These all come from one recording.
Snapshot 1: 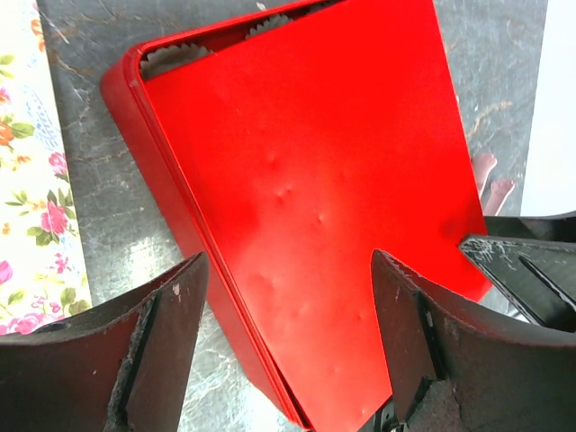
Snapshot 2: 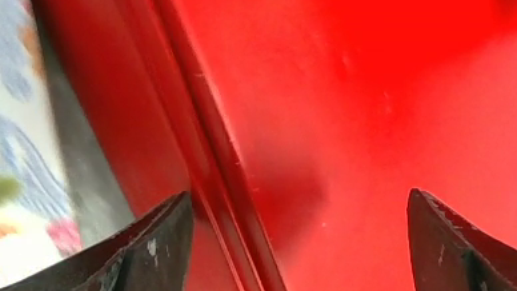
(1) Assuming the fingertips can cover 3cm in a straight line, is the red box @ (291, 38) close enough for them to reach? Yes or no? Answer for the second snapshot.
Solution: no
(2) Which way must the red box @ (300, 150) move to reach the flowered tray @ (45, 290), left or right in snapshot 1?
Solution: left
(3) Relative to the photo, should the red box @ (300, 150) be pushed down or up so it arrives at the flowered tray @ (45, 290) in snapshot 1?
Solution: down
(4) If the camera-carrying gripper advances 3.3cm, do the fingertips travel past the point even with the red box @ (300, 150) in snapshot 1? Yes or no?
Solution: no
